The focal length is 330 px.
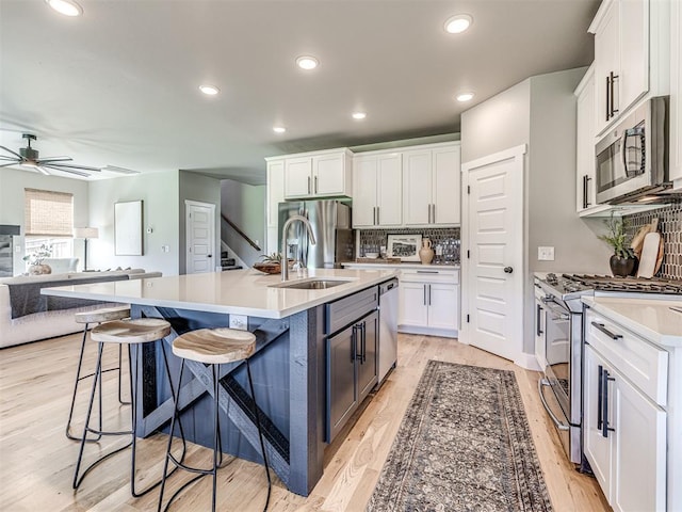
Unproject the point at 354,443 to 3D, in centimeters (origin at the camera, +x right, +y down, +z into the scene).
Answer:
(8, 108, 191)

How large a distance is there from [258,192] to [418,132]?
5.28 m

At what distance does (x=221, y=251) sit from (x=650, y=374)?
827 cm

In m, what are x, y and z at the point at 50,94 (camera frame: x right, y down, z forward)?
(-2.98, -1.66, 3.40)

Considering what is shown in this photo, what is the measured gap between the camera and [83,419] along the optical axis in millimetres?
2145

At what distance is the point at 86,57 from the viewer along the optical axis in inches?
107

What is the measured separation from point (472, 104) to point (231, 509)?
4.01m

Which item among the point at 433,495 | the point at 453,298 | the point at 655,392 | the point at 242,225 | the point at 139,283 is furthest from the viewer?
the point at 242,225

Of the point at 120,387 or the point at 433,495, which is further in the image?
the point at 120,387

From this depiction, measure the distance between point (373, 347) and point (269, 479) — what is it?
1124 millimetres

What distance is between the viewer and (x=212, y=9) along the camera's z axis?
2.17m

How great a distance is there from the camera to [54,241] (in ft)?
23.8

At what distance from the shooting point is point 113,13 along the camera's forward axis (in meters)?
2.21

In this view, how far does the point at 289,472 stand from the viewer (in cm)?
152

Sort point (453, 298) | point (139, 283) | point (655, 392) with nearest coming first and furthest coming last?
point (655, 392), point (139, 283), point (453, 298)

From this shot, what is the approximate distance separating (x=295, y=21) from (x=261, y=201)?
661 cm

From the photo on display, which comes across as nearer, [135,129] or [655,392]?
[655,392]

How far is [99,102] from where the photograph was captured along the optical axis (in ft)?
11.9

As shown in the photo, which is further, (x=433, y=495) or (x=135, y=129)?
(x=135, y=129)

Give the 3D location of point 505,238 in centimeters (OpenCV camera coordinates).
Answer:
(162, -17, 327)

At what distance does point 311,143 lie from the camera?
507 cm

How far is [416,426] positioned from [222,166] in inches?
236

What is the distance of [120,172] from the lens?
6.85 m
